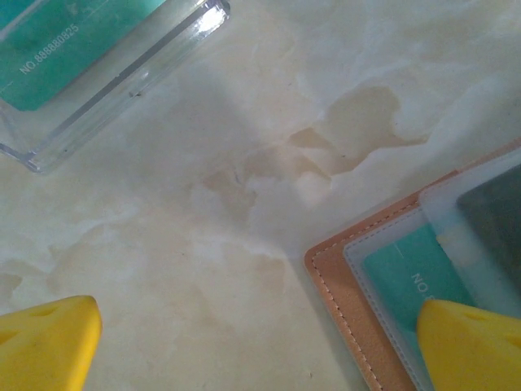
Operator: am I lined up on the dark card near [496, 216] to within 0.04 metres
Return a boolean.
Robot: False
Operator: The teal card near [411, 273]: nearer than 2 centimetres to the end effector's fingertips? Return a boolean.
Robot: False
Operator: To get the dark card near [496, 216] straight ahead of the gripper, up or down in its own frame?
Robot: Up
